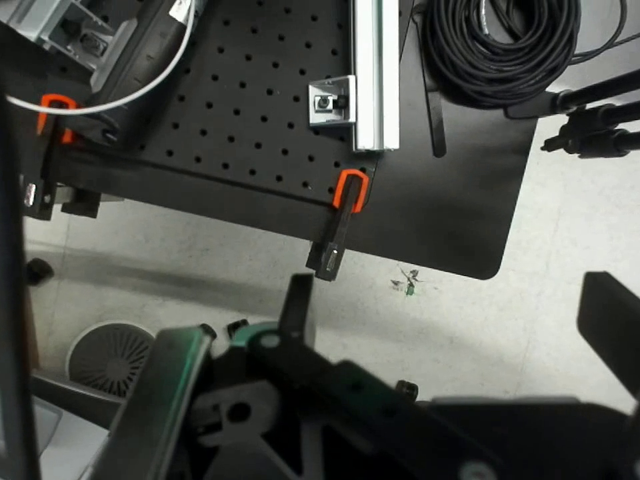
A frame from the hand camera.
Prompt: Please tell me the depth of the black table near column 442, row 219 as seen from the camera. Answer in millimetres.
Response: around 499 millimetres

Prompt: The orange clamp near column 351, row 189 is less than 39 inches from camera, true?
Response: yes

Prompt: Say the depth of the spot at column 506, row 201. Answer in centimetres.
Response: around 50.1 centimetres

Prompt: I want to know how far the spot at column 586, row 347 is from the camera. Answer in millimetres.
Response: around 1377 millimetres

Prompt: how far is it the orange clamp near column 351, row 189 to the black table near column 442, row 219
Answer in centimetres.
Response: around 10.8 centimetres

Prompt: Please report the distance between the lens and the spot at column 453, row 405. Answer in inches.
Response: around 3.7 inches

